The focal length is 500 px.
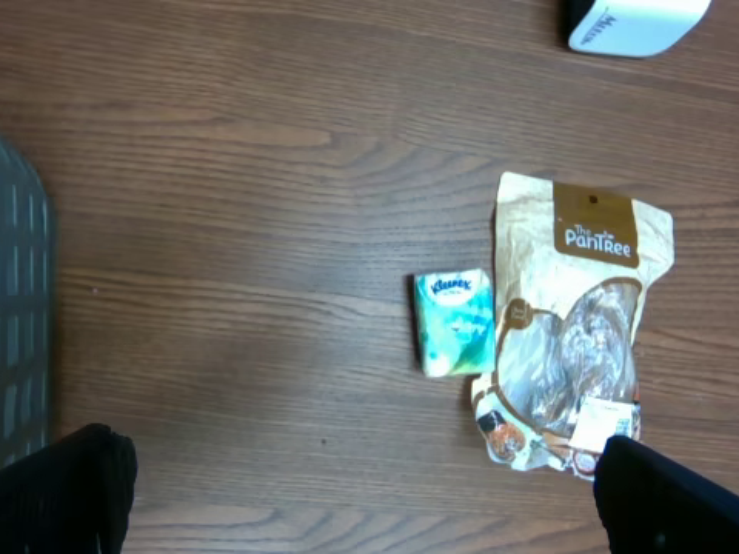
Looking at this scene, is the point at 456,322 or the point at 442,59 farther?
the point at 442,59

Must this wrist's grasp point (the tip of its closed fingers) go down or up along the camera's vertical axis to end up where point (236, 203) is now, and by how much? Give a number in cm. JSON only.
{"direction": "up", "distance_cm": 8.8}

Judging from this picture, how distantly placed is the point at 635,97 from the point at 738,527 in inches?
17.52

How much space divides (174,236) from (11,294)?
11.6 cm

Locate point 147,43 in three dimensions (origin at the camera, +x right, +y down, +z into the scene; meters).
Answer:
(-0.164, -0.172, 0.364)

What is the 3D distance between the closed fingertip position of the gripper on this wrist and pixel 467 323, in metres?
0.28

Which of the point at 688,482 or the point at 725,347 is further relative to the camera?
the point at 725,347

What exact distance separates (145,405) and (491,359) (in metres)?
0.25

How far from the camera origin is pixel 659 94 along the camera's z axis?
431 mm

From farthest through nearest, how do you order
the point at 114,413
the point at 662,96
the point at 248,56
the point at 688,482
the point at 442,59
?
the point at 662,96, the point at 442,59, the point at 248,56, the point at 114,413, the point at 688,482

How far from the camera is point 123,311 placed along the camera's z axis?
355 mm

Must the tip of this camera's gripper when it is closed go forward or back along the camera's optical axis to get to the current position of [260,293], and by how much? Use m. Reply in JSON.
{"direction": "forward", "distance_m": 0.276}

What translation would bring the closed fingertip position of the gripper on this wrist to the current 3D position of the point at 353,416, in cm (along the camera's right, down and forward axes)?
(-1.0, 7.2, 28.4)

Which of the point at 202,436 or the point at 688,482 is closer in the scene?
the point at 688,482

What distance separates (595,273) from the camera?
37.9 cm

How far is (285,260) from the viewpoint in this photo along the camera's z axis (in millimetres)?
375

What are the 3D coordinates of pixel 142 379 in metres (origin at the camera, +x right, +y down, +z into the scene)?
(-0.164, 0.074, 0.356)

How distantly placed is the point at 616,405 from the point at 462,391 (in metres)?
0.11

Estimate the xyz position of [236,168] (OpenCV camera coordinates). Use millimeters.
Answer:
(-99, -81, 371)

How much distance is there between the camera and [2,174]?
258mm

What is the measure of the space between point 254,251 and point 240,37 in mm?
163

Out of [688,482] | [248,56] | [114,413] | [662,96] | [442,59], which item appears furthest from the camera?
[662,96]

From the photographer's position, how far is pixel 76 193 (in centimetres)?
35.3

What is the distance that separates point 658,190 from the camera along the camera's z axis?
1.401 ft

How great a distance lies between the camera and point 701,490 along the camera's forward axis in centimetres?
7.2

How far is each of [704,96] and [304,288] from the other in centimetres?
38.5

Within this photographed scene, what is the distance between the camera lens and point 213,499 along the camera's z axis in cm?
36.2
